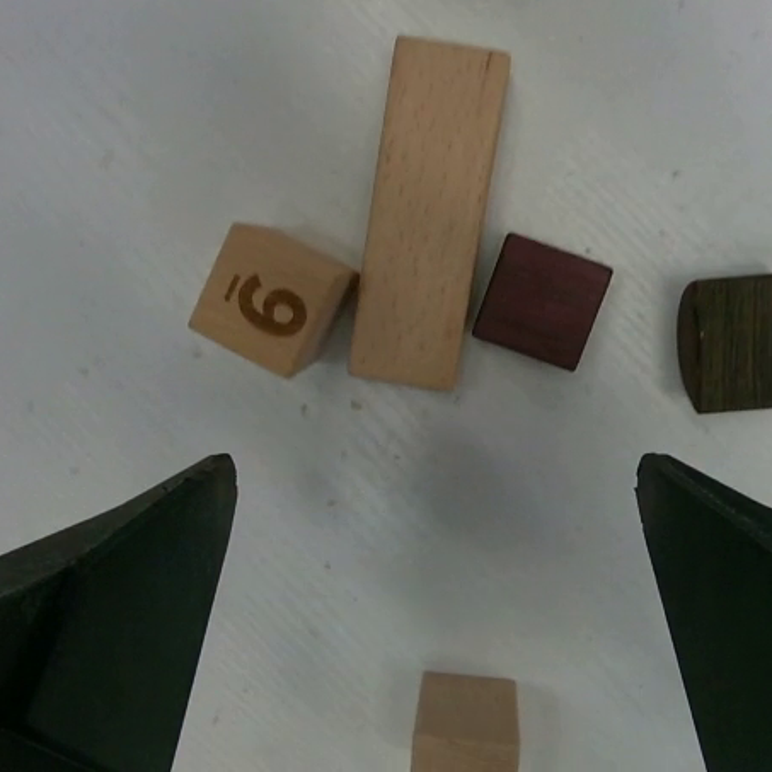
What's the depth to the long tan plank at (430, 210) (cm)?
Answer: 17.1
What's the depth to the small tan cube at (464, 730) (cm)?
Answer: 18.3
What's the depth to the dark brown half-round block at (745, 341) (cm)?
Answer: 16.8
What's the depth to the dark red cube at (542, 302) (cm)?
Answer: 17.3
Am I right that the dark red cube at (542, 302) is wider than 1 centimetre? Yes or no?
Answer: Yes
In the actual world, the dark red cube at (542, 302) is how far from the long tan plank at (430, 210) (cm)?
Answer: 3.7
